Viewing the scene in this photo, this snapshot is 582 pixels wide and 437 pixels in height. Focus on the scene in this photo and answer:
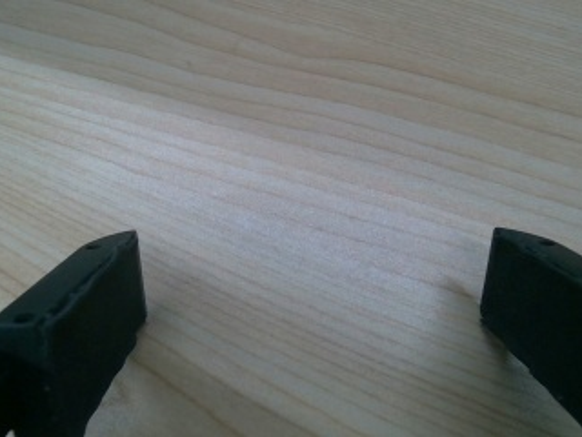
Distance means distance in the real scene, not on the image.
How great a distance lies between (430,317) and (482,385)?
0.019 meters

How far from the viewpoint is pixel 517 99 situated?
140mm

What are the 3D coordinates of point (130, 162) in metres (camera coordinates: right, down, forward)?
(-0.050, -0.017, 0.122)

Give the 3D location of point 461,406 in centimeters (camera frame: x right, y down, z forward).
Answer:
(4.0, 4.4, 9.3)

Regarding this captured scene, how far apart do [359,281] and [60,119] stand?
0.360 feet

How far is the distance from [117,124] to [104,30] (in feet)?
0.163

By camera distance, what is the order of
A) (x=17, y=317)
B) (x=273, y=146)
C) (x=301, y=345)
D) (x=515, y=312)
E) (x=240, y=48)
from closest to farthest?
(x=17, y=317), (x=515, y=312), (x=301, y=345), (x=273, y=146), (x=240, y=48)

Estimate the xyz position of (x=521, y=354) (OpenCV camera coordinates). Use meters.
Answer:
(0.044, 0.026, 0.077)

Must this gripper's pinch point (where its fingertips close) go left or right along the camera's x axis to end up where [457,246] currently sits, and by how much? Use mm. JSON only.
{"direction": "right", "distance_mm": 41}

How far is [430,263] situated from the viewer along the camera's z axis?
11.0 cm

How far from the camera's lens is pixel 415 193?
120mm

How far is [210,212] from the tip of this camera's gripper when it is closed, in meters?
0.030

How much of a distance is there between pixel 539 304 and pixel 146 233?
3.72 inches

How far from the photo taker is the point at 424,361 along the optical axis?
0.320 ft

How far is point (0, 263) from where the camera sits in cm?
10.5

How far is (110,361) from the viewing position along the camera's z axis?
0.229 feet

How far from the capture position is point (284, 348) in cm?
9.8

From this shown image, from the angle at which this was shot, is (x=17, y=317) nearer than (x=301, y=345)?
Yes

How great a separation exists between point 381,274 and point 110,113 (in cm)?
10.2

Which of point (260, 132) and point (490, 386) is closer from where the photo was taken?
point (490, 386)

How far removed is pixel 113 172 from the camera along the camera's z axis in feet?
0.394

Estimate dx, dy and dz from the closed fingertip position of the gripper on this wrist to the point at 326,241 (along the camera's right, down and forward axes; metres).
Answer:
(0.004, 0.000, -0.001)

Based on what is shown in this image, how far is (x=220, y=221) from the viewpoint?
11.3cm

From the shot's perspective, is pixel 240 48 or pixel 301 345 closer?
pixel 301 345

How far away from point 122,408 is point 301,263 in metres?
0.056

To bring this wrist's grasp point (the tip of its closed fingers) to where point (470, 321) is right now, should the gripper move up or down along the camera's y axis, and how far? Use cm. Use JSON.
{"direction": "down", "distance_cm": 2.0}

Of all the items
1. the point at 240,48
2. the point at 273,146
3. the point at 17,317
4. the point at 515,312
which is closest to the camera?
the point at 17,317
